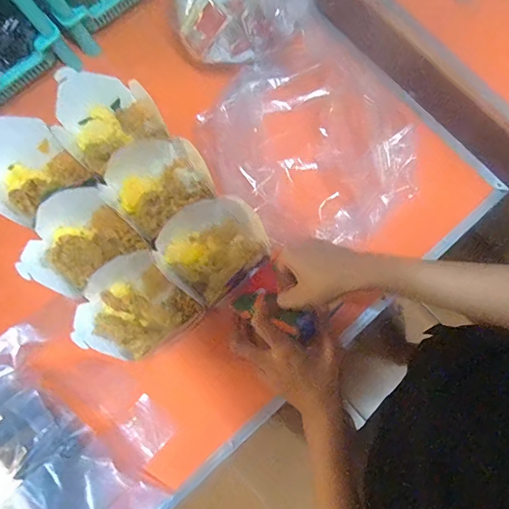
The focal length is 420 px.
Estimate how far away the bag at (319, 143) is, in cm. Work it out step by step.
Endpoints: (240, 72), (385, 219)
True span ≈ 29.3 cm
Apparent span = √((385 - 240)² + (219 - 72)²) = 206 px
Depth = focal length × true span / apparent span = 420 × 29.3 / 206 = 59.7 cm
